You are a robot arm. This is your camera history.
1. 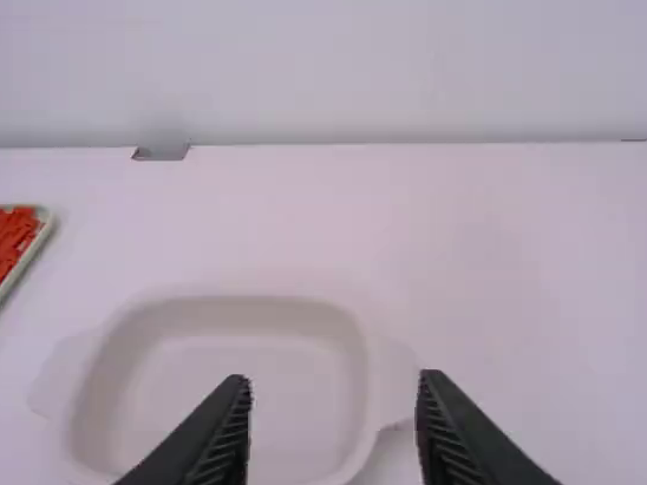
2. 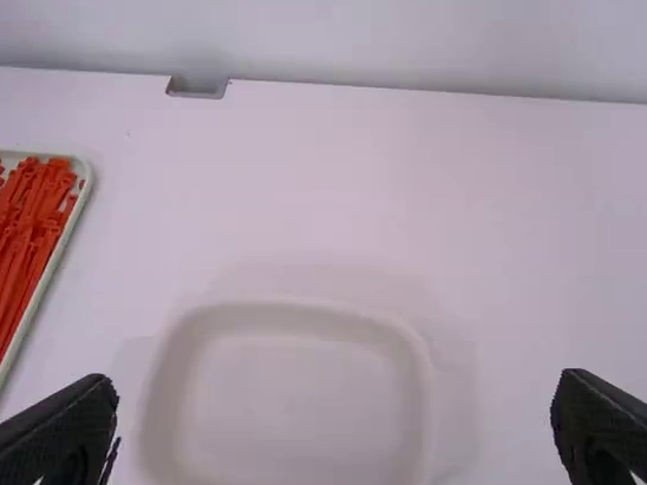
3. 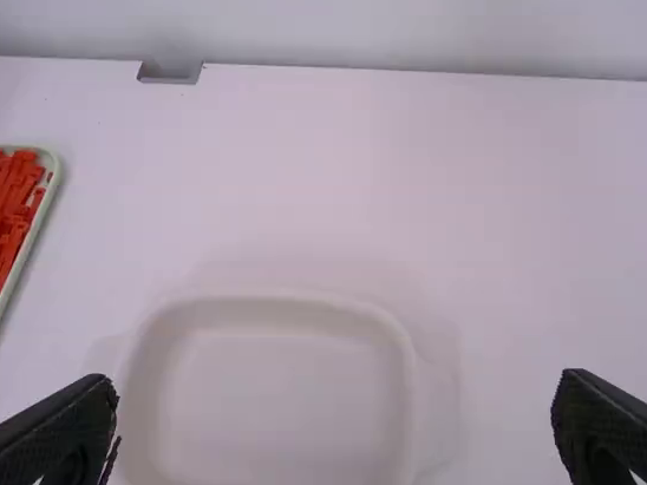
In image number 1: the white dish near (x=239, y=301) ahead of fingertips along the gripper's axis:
8.4 inches
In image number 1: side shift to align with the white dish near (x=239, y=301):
left: 2.8 inches
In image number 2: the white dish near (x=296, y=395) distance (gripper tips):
10.0 inches
